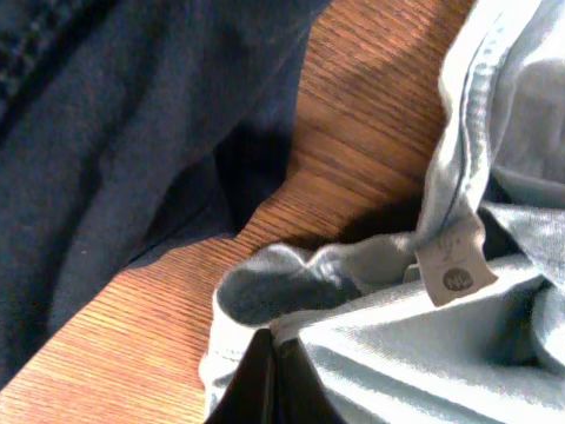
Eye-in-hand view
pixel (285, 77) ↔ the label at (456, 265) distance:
2.9 inches
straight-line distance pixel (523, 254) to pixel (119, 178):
4.7 inches
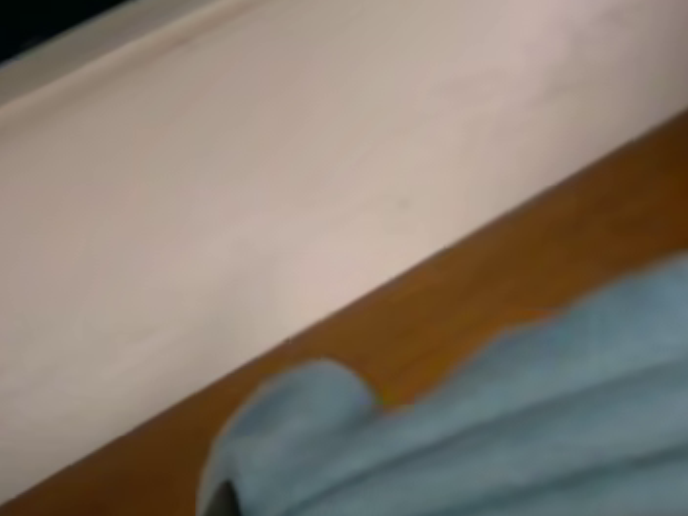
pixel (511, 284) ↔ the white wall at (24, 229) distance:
19.7 inches
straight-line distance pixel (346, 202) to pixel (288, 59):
6.7 inches
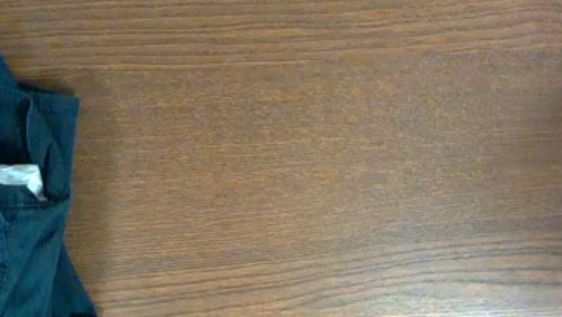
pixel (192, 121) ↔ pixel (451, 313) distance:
8.9 inches
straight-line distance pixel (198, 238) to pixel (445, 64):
8.1 inches
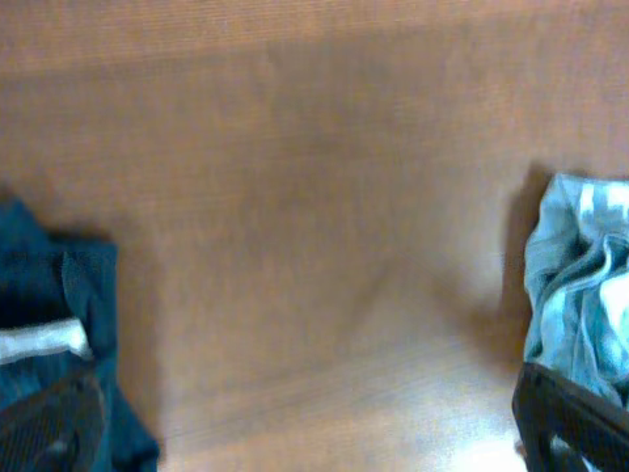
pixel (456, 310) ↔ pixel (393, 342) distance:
2.2 inches
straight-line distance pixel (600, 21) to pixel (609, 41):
0.7 inches
